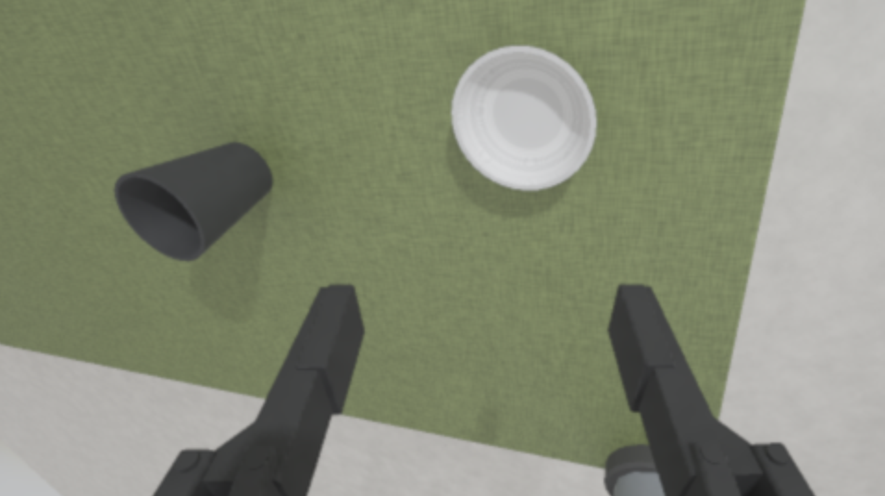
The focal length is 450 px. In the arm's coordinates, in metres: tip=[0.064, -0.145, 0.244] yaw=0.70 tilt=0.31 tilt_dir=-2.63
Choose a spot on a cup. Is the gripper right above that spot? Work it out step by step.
Cup: pixel (202, 191)
Where the gripper would land: (561, 144)
Error right in the picture ≈ -0.229 m
Error up in the picture ≈ -0.040 m
Picture right, in the arm's axes = (cos(yaw), sin(yaw)) = (cos(0.70), sin(0.70)) = (0.765, 0.644)
Picture up, in the arm's axes = (-sin(yaw), cos(yaw)) = (-0.644, 0.765)
Move = error right · picture right + error up · picture up = -0.229 · (0.765, 0.644) + (-0.040) · (-0.644, 0.765) = (-0.149, -0.178) m
New position = tip + move = (0.064, -0.145) + (-0.149, -0.178) = (-0.085, -0.323) m
Length of the move = √((-0.149)² + (-0.178)²) = 0.232 m
Lined up (within 0.02 m)? 0.232 ≥ 0.02, so no
